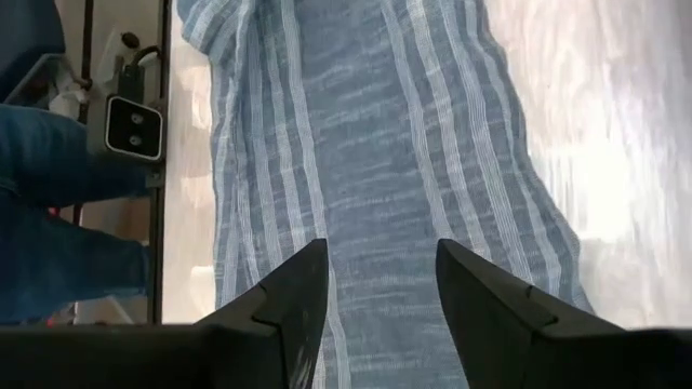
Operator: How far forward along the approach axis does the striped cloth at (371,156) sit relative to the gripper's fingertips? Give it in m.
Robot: 0.128m
